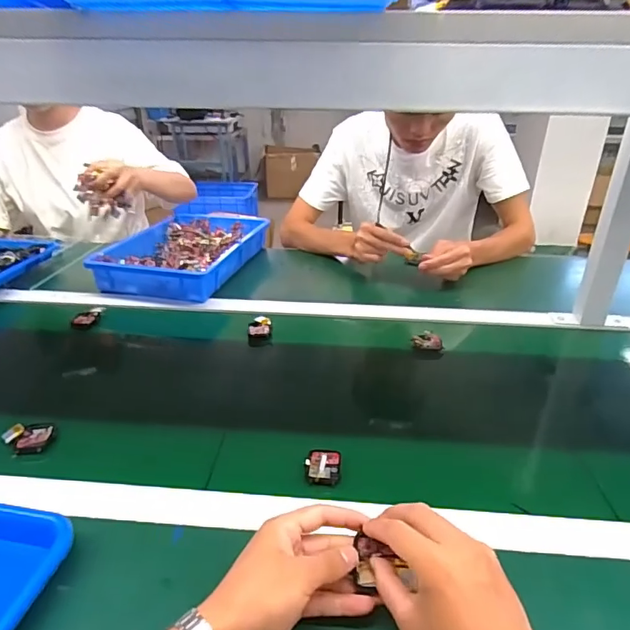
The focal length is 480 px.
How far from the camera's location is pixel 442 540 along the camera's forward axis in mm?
329

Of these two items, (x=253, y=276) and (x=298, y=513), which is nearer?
(x=298, y=513)

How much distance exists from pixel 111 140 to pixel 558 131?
206.0 cm

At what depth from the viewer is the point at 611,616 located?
38.8 centimetres

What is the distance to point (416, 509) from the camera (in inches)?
14.12

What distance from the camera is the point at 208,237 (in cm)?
106.4

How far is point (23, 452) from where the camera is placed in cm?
52.8

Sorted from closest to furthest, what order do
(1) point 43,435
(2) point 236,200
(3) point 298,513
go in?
(3) point 298,513 < (1) point 43,435 < (2) point 236,200

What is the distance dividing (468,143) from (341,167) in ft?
0.902

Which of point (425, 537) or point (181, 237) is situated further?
point (181, 237)

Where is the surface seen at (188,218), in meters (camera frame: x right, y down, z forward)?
(-0.295, -0.223, 1.122)

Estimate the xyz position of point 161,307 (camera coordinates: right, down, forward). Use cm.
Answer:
(-27.9, -1.4, 87.7)

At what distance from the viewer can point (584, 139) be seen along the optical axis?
2189 mm

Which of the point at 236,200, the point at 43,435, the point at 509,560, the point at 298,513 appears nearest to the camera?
the point at 298,513

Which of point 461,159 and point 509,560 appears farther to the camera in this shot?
point 461,159

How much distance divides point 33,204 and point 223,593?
1.164 metres

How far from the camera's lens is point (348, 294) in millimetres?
983

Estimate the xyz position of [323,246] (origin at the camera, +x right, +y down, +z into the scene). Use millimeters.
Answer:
(17, -145, 1025)

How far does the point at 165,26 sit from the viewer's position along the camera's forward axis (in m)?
0.294

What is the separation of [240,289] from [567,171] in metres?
1.960

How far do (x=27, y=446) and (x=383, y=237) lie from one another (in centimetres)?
63.7

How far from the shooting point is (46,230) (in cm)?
119.7

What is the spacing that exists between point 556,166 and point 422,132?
176.8 centimetres
